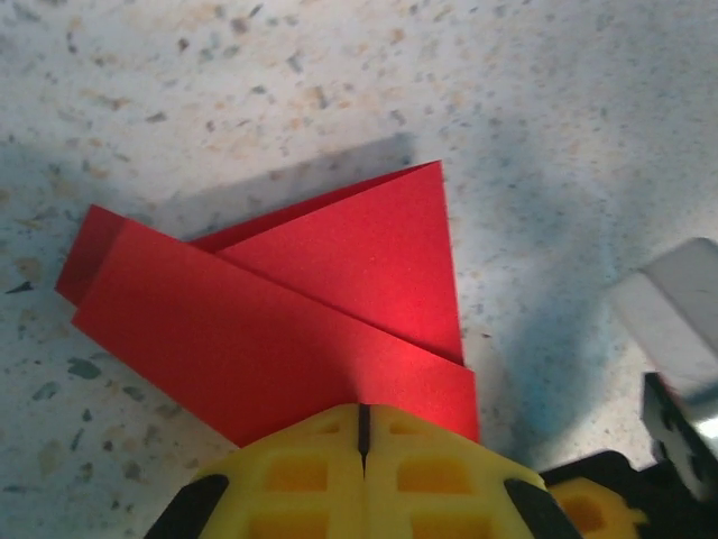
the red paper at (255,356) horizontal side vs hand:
left
